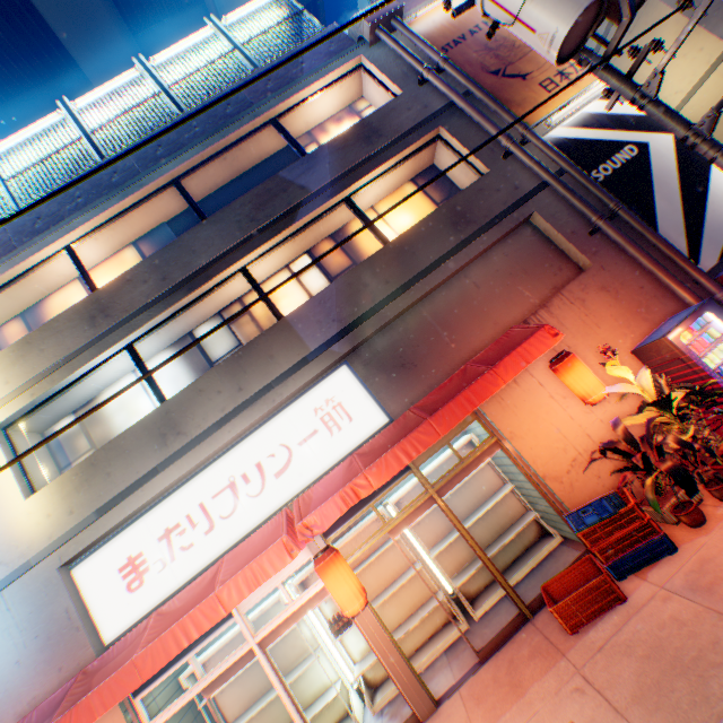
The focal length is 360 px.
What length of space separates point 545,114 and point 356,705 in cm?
1281

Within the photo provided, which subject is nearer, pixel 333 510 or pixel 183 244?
pixel 333 510

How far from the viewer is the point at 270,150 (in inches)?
378

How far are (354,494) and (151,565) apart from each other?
4.02 meters

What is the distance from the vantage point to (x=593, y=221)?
724cm

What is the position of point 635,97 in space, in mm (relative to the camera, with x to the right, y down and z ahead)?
(4047, -3896, 5340)

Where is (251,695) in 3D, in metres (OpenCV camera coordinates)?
(-2.17, 6.59, 7.14)

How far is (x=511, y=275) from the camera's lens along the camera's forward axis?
7621 millimetres

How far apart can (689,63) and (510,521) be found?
1250 cm

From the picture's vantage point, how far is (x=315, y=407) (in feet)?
22.9

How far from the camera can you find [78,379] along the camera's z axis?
23.9 feet

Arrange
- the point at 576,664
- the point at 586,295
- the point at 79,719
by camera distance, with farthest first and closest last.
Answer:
the point at 586,295
the point at 79,719
the point at 576,664

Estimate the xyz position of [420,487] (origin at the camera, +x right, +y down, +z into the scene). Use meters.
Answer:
(1.32, 2.81, 8.05)

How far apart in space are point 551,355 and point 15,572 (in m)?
10.2

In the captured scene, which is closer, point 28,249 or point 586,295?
point 586,295

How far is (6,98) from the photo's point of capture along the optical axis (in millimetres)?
16281

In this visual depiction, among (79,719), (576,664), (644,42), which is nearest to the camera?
(576,664)

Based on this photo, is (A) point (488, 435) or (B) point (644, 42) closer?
(A) point (488, 435)

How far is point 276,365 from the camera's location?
700 cm

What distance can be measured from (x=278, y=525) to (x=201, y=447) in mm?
2095

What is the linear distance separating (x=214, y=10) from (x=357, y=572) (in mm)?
24454

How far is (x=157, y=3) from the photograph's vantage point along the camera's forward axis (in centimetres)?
1691

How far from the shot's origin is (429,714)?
217 inches
